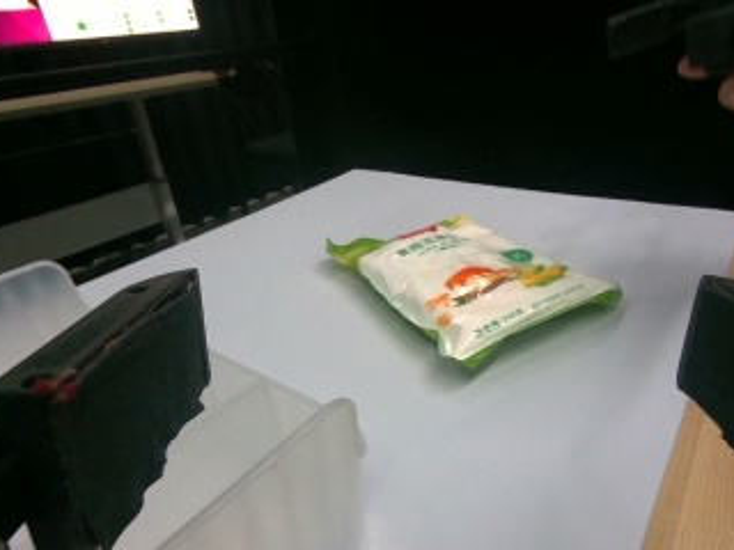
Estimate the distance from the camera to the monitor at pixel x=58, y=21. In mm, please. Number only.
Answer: 1632
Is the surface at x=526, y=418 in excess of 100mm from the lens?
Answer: yep
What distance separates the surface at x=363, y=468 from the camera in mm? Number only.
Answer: 254
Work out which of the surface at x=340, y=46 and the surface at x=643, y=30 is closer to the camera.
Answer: surface at x=643, y=30
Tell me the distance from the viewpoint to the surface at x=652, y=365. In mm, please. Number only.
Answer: 296
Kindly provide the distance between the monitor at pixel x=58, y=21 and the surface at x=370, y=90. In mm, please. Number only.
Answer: 1098
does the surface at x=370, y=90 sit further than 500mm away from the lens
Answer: yep
